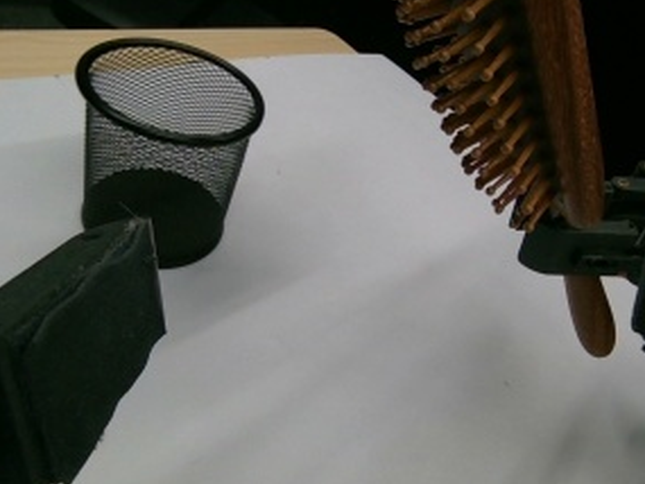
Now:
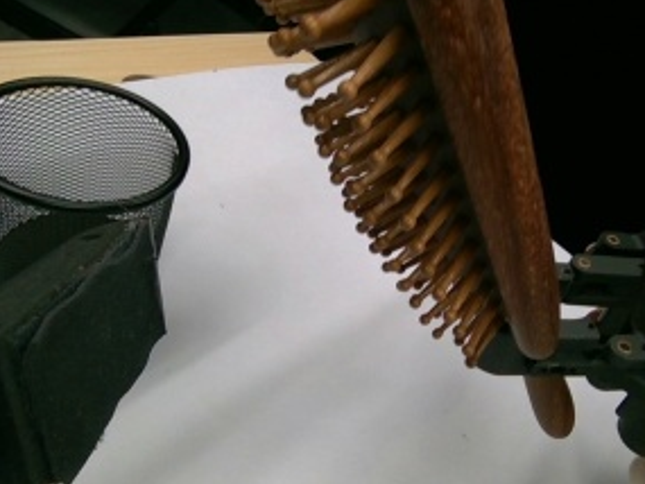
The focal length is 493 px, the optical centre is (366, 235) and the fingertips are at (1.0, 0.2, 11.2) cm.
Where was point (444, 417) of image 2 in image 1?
[488, 361]
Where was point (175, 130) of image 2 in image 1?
[251, 87]
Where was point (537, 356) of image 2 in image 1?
[584, 225]
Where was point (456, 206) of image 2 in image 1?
[527, 100]
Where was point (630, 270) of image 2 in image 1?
out of view
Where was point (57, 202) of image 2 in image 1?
[160, 133]
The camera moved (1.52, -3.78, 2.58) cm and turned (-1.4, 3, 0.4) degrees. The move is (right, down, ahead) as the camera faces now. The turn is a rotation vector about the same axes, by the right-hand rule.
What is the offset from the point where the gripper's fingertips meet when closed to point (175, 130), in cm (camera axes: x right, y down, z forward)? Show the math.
Same point in image 1: (251, 87)
Lens distortion: small
Without the rotation = (251, 87) rotated by (1.4, -3, -0.4) degrees = (221, 73)
Disparity in y = 73 - 130 = -57 px
Pixels from centre = 73 - 235 = -162 px
Depth = (focal length * move down - pixels from centre * move ahead) / disparity = (493 * (-3.78) - (-162) * 2.58) / (-57) = (-1863.54 - (-417.96)) / (-57) = -1445.58 / (-57) = 25.4 cm
Right of the camera = (x - centre x) * depth / focal length = (175 - 366) * 25.4 / 493 = -9.8 cm
Down from the camera = (y - centre y) * depth / focal length = (130 - 235) * 25.4 / 493 = -5.4 cm
From the fingertips = (right, down, depth) - fingertips = (-9.8, -5.4, 25.4) - (1.0, 0.2, 11.2) = (-10.8, -5.6, 14.2) cm
Between the fingers? no
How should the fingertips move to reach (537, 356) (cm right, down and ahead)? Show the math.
Same point in image 1: (584, 225)
Lens distortion: small
Without the rotation = (584, 225) rotated by (1.4, -3, -0.4) degrees = (554, 212)
Disparity in y = 212 - 356 = -144 px
Pixels from centre = 212 - 235 = -23 px
Depth = (focal length * move down - pixels from centre * move ahead) / disparity = (493 * (-3.78) - (-23) * 2.58) / (-144) = (-1863.54 - (-59.34)) / (-144) = -1804.2 / (-144) = 12.5 cm
Right of the camera = (x - centre x) * depth / focal length = (537 - 366) * 12.5 / 493 = 4.3 cm
Down from the camera = (y - centre y) * depth / focal length = (356 - 235) * 12.5 / 493 = 3.1 cm
From the fingertips = (right, down, depth) - fingertips = (4.3, 3.1, 12.5) - (1.0, 0.2, 11.2) = (3.3, 2.9, 1.3) cm
Between the fingers? no
